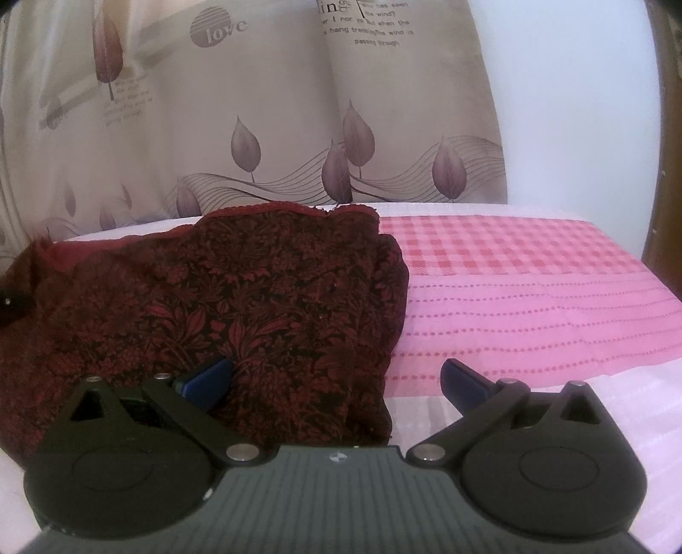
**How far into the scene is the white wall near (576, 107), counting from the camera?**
approximately 36cm

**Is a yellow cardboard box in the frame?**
no

